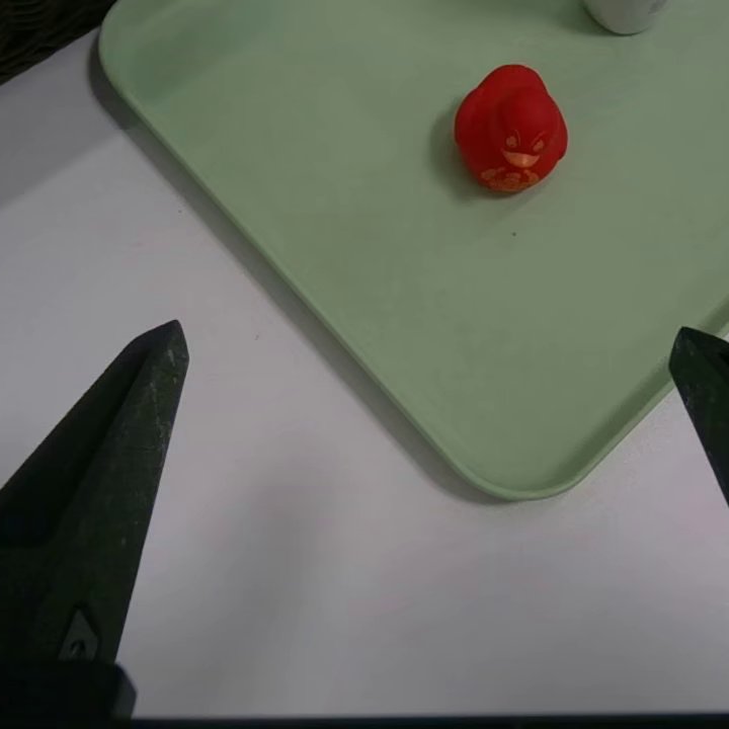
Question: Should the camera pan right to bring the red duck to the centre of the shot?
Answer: yes

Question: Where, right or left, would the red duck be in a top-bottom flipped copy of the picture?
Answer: right

